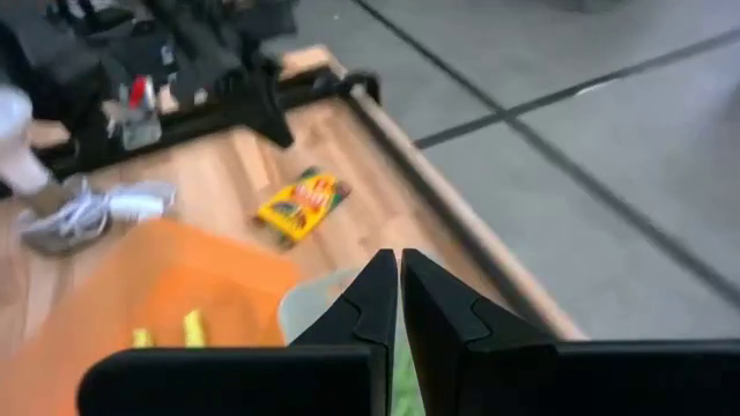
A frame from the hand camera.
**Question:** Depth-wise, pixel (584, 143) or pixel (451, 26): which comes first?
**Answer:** Pixel (584, 143)

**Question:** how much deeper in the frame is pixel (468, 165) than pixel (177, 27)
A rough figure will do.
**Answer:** 135 centimeters

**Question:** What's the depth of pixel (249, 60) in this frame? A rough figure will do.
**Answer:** 36 centimeters

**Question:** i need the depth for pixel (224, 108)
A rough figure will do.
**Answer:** 35 centimeters

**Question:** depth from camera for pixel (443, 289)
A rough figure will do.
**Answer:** 8 centimeters

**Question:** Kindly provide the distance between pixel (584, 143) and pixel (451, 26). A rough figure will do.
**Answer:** 134 centimeters

